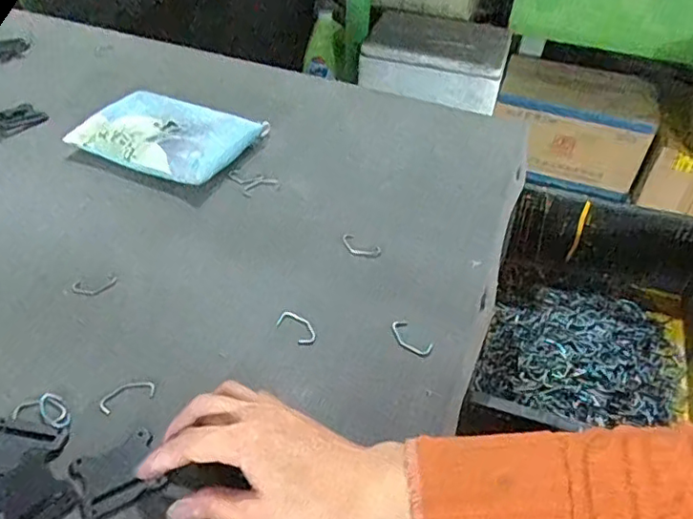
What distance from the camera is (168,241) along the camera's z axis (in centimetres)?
53.6

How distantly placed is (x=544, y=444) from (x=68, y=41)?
2.618 feet

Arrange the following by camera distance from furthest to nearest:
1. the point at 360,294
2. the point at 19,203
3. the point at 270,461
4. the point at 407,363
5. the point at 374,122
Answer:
the point at 374,122, the point at 19,203, the point at 360,294, the point at 407,363, the point at 270,461

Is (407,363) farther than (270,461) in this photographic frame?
Yes

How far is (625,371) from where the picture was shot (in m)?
0.638

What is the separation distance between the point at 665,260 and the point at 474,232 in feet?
1.013

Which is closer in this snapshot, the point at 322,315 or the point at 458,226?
the point at 322,315

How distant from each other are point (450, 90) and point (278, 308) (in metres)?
1.291

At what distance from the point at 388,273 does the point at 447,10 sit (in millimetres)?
1479

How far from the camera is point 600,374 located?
627mm

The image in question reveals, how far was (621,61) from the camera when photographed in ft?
5.836

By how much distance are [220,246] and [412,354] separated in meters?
0.202

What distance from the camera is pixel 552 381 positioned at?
0.620 metres

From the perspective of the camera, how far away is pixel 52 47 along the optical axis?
2.632 feet

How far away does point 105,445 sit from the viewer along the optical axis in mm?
385

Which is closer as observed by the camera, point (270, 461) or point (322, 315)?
point (270, 461)

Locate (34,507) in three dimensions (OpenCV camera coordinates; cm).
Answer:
(-18.4, 14.6, 35.0)

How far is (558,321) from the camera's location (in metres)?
0.706

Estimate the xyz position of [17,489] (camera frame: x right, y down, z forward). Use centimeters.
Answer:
(-19.7, 13.8, 35.5)

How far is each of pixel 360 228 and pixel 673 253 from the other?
417 mm

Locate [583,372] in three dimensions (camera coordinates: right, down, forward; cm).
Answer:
(25.0, 11.9, 62.6)

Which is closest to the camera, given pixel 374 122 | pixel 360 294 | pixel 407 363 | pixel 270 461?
pixel 270 461

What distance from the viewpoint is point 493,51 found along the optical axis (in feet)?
5.741
